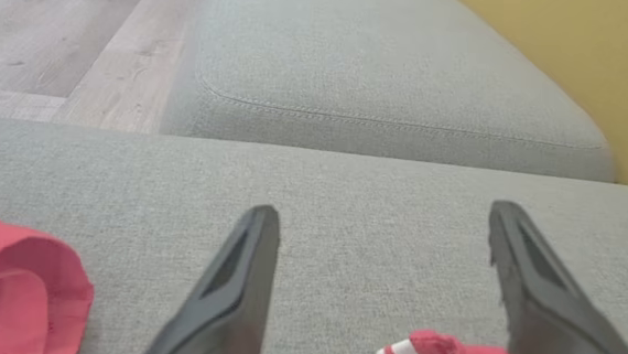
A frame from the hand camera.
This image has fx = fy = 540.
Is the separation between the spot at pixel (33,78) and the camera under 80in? yes
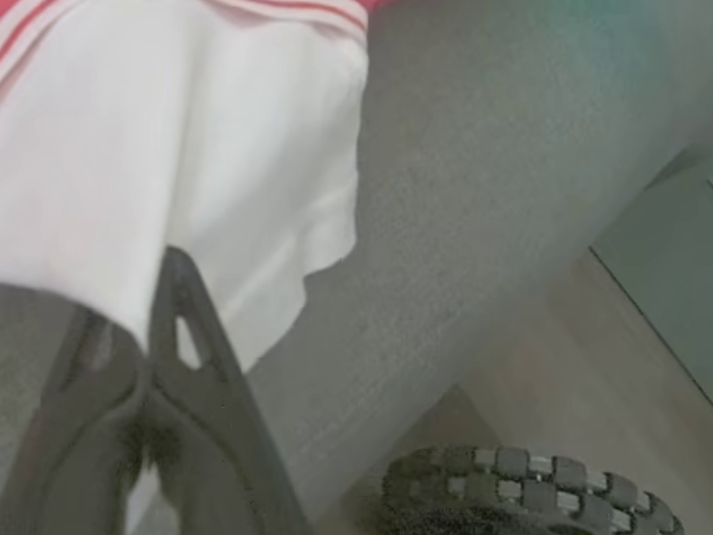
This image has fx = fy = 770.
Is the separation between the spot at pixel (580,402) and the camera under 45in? yes
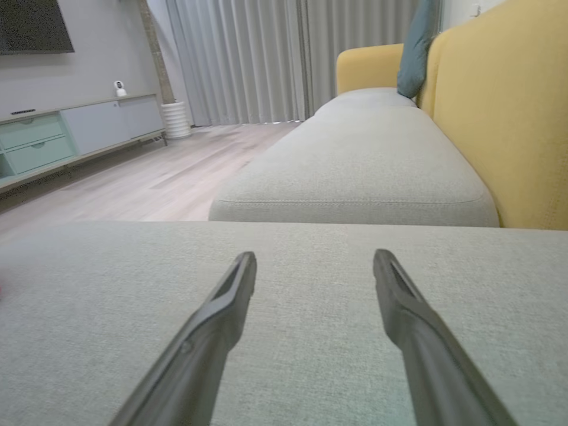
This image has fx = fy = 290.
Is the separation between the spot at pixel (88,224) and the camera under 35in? yes
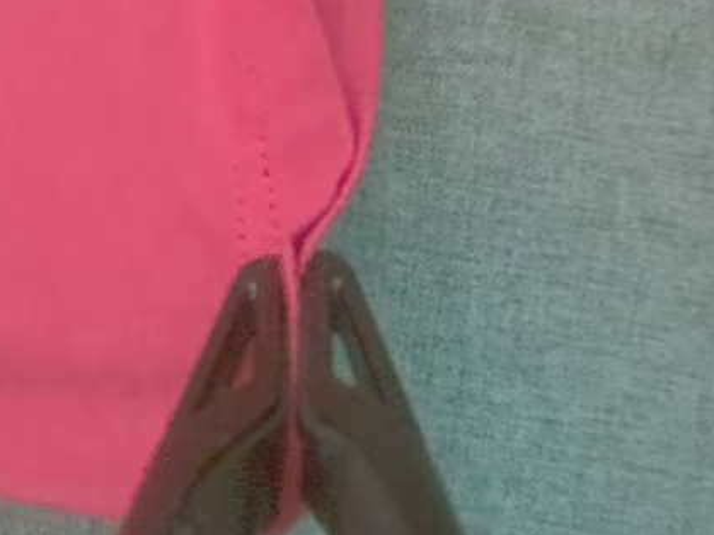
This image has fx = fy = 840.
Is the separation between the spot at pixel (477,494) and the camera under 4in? no
